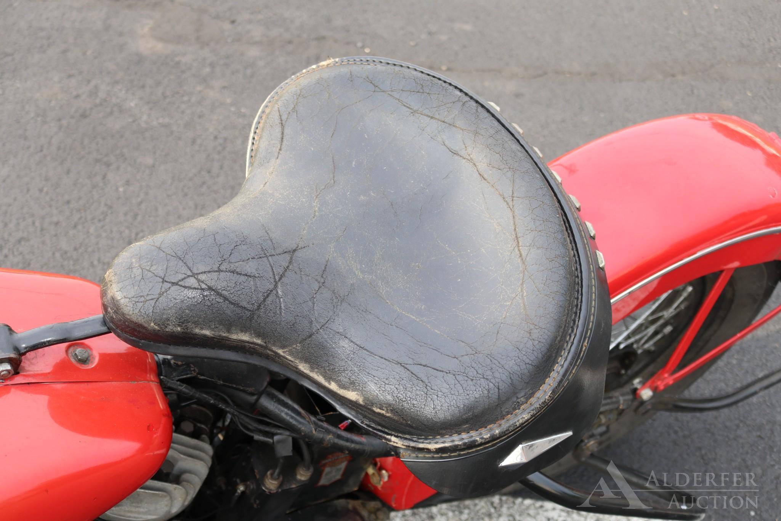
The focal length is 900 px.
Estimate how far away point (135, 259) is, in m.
0.667
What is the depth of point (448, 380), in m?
0.667
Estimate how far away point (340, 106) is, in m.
0.767
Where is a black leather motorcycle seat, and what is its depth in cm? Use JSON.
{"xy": [376, 258], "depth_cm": 69.7}
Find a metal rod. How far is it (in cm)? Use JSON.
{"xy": [688, 335], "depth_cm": 98.3}
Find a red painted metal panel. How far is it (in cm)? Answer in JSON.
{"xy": [397, 485], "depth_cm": 92.6}
